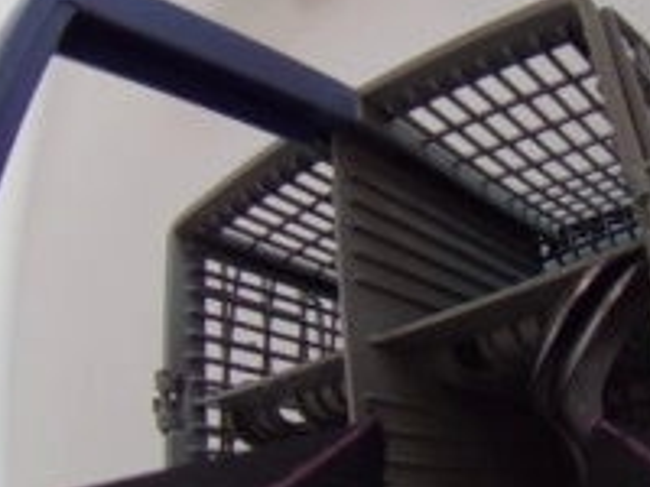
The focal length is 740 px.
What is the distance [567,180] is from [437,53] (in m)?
0.06

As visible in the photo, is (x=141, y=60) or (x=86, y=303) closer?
(x=141, y=60)

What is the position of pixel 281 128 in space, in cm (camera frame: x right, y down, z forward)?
(-1.1, -2.8, 17.9)

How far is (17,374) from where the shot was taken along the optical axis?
0.60m

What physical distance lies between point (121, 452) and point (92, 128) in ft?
0.98

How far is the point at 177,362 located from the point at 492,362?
10.0cm

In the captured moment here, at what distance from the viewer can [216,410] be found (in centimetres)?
22.0

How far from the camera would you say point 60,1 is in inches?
4.88

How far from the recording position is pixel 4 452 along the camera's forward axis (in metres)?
0.59

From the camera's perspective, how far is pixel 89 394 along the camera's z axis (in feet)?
1.62

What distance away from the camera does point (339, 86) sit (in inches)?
7.11

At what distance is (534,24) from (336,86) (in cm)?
5.1

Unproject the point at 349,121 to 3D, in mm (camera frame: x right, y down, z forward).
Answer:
(6, -30, 182)

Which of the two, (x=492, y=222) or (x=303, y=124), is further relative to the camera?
(x=492, y=222)

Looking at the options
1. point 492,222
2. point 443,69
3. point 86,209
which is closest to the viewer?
point 443,69

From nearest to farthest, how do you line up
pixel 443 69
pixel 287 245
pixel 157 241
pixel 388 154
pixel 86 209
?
1. pixel 443 69
2. pixel 388 154
3. pixel 287 245
4. pixel 157 241
5. pixel 86 209

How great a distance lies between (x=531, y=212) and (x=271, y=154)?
0.08m

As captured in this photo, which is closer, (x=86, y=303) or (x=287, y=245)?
(x=287, y=245)

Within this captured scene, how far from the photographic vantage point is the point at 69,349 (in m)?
0.54

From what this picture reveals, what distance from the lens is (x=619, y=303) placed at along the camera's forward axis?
0.434ft

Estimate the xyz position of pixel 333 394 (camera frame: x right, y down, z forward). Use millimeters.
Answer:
(1, 39, 190)

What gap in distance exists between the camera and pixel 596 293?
13.3 cm

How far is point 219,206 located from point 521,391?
4.11 inches
